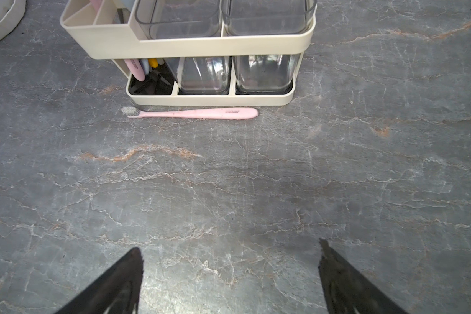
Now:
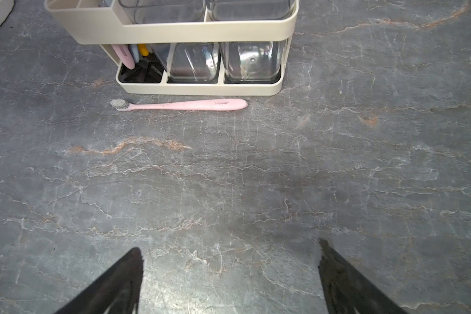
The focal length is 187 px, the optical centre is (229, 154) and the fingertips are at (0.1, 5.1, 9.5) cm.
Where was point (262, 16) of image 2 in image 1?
[278, 30]
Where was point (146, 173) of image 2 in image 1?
[156, 181]
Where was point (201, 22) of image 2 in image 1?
[216, 37]
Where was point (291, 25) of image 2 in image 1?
[307, 40]
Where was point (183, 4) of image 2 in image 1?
[199, 20]
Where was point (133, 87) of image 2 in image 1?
[143, 99]
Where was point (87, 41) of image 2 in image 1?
[100, 56]
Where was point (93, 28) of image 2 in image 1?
[108, 44]
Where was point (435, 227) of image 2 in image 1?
[450, 241]
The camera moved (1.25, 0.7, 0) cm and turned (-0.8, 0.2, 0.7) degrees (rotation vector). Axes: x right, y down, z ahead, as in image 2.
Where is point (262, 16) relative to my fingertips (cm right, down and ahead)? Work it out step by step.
In image 1: (278, 30)
Lens distortion: small
Without the rotation = (278, 30) rotated by (0.8, -0.2, -0.7) degrees = (276, 26)
Parallax in x = 276 - 262 = 14 px
Pixels from centre = 276 - 229 = 47 px
Depth = (focal length · move right - pixels from centre · move ahead) / parallax = (187 · 1.25 - 47 · 0) / 14 = (233.75 - 0) / 14 = 233.75 / 14 = 16.7 cm
Right of the camera ≈ 2.9 cm
Down from the camera ≈ -11.5 cm
From the fingertips = (right, down, depth) - fingertips = (2.9, -11.5, 16.7) - (0.1, 5.1, 9.5) = (2.8, -16.6, 7.2) cm
Is that point where the fingertips would close? no
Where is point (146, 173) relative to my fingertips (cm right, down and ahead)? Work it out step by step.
In image 1: (156, 181)
Lens distortion: small
Without the rotation = (156, 181) rotated by (0.8, -0.2, -0.7) degrees = (156, 179)
Parallax in x = 156 - 146 = 10 px
Pixels from centre = 156 - 229 = -73 px
Depth = (focal length · move right - pixels from centre · move ahead) / parallax = (187 · 1.25 - (-73) · 0) / 10 = (233.75 - 0) / 10 = 233.75 / 10 = 23.4 cm
Right of the camera = (x - centre x) · depth / focal length = (146 - 229) · 23.4 / 187 = -10.4 cm
Down from the camera = (y - centre y) · depth / focal length = (173 - 154) · 23.4 / 187 = 2.4 cm
From the fingertips = (right, down, depth) - fingertips = (-10.4, 2.4, 23.4) - (0.1, 5.1, 9.5) = (-10.5, -2.7, 13.9) cm
Is that point where the fingertips would close? no
